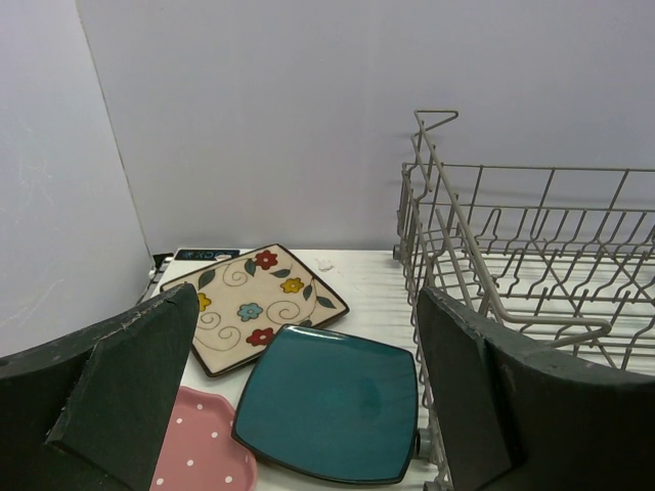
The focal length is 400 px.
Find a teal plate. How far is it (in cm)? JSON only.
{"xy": [329, 408], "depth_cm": 42.9}
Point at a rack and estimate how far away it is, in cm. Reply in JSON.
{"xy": [551, 256], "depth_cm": 67.2}
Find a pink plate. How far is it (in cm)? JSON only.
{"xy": [201, 459], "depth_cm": 39.0}
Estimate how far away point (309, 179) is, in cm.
64.6
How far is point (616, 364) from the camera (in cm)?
48.4
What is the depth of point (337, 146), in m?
0.615
